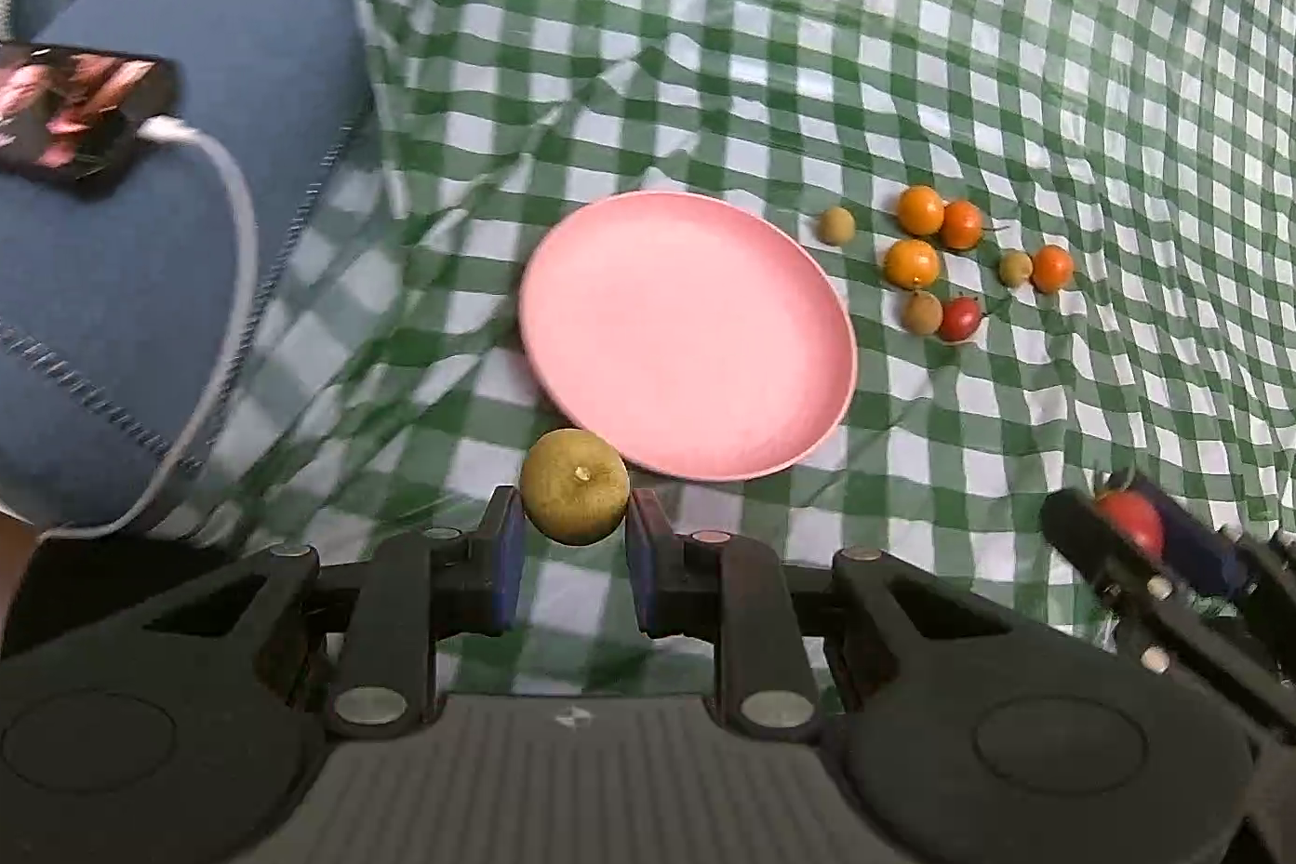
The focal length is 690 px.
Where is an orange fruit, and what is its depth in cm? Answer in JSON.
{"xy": [919, 208], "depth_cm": 46.7}
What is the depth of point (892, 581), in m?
0.085
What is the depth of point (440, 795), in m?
0.047
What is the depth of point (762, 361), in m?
0.397
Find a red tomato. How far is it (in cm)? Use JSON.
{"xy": [1126, 511], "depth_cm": 14.5}
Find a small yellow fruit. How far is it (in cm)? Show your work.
Position in the image: (573, 481)
Edge pixels: (574, 429), (574, 545)
Size in the image = 545 − 429 = 116 px
Physical size ≈ 2.5 cm
Distance from the camera = focal length × physical size / size in the image = 690 × 2.5 / 116 = 14.9 cm
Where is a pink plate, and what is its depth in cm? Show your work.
Position in the image: (687, 334)
Edge pixels: (532, 258), (842, 413)
Size in the image = √((842 − 532)² + (413 − 258)²) = 347 px
Physical size ≈ 19.5 cm
Distance from the camera = focal length × physical size / size in the image = 690 × 19.5 / 347 = 38.8 cm
